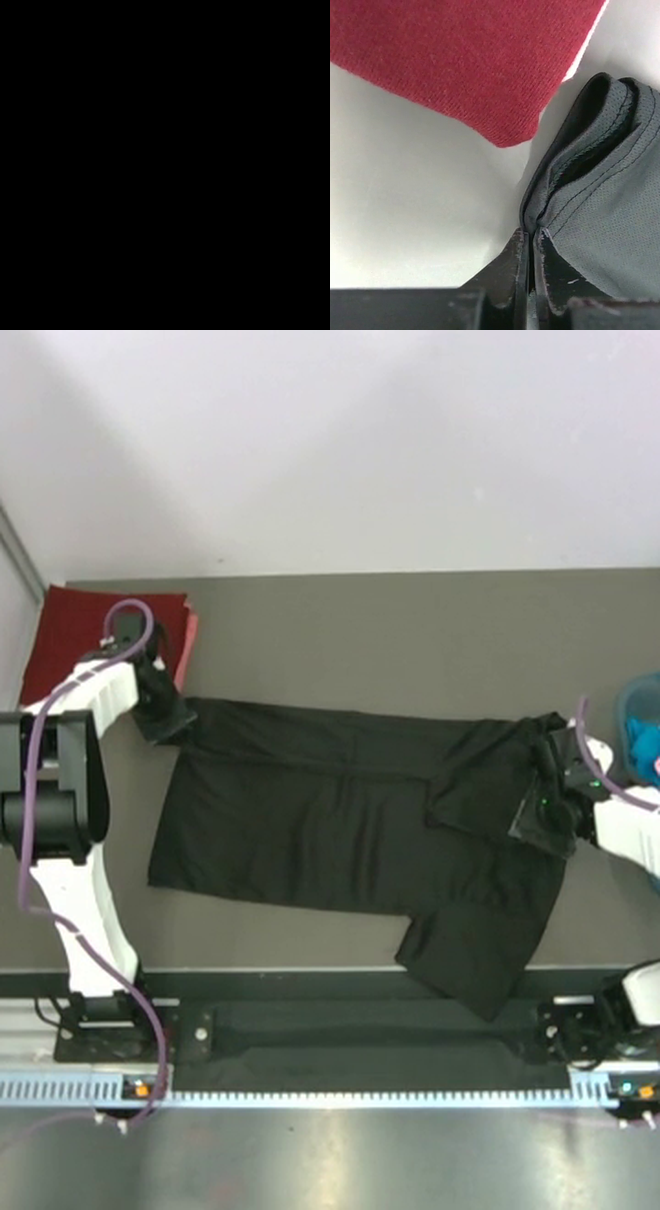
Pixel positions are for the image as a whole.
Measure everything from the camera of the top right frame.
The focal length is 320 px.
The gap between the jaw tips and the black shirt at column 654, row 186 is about 6 cm.
